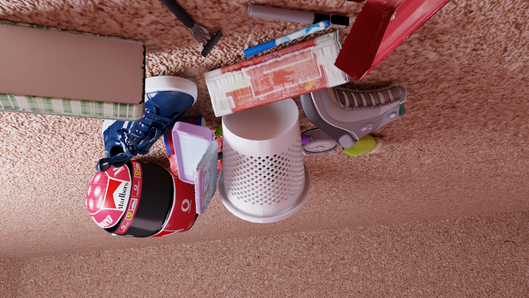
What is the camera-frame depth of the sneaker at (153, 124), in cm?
69.3
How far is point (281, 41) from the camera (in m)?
0.532
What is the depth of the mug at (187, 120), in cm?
80.0
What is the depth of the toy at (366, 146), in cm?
97.1
